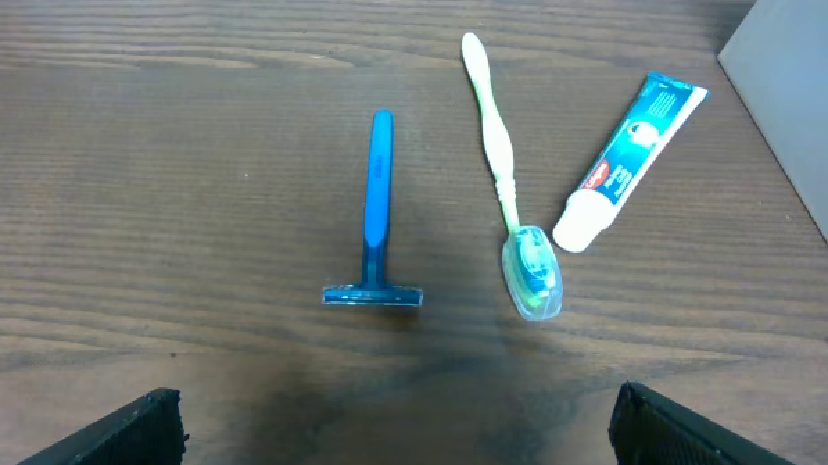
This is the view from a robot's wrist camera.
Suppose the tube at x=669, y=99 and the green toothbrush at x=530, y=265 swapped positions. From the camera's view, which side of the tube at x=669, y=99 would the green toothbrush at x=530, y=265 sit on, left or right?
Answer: right
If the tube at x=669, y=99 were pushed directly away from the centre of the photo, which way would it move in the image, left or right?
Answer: right
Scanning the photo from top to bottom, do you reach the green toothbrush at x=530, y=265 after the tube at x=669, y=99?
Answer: yes
